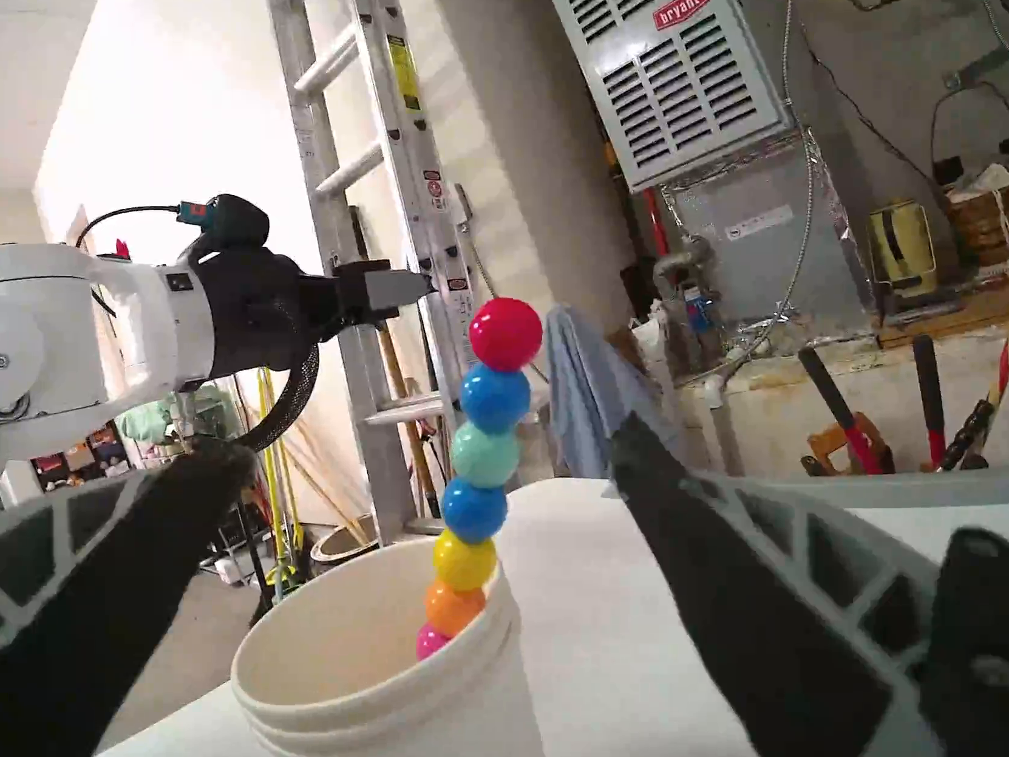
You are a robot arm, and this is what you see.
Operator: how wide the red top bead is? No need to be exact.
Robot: 17 millimetres.
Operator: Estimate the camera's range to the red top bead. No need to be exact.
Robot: 135 millimetres.
